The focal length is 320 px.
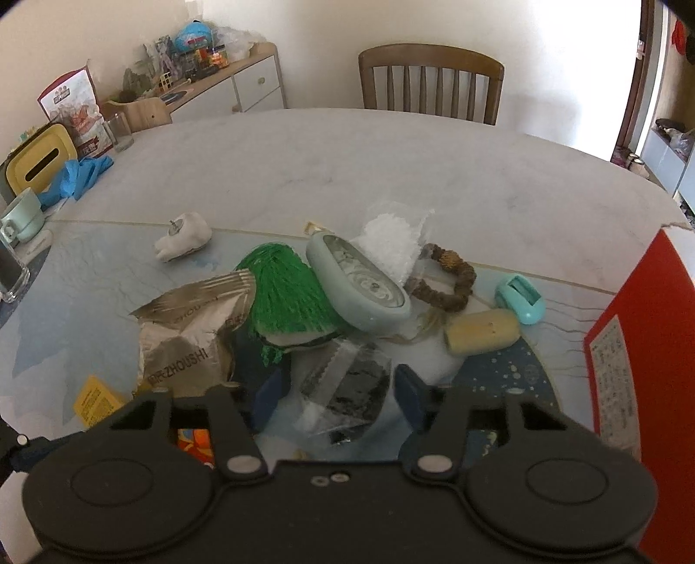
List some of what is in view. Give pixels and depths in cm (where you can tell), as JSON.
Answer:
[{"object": "chair", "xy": [432, 56], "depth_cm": 74.9}, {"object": "green tassel", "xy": [287, 295], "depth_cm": 17.8}, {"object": "tan sponge", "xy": [482, 332], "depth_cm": 18.4}, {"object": "teal roller", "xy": [521, 300], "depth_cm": 18.8}, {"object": "pale green oval case", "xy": [361, 282], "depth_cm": 17.9}, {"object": "red box", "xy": [634, 373]}]

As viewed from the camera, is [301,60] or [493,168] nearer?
[493,168]

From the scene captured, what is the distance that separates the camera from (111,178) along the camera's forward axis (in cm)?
43.2

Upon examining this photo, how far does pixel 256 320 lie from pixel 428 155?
280 mm

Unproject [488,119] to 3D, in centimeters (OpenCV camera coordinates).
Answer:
(46.9, -56.4, 83.7)

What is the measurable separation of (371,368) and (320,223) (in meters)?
0.175

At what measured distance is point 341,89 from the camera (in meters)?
0.988

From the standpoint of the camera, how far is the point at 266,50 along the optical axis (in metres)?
0.869

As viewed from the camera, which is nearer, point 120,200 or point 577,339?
point 577,339

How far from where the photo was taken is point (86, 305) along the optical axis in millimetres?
252

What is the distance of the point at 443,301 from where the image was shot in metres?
0.203

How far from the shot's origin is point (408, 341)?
0.201 meters

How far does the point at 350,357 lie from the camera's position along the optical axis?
135 mm

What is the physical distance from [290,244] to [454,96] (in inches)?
36.73

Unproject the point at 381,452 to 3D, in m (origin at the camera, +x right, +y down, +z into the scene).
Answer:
(0.022, 0.085, 0.161)

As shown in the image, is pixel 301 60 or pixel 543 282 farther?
pixel 301 60

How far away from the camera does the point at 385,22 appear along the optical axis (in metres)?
0.747
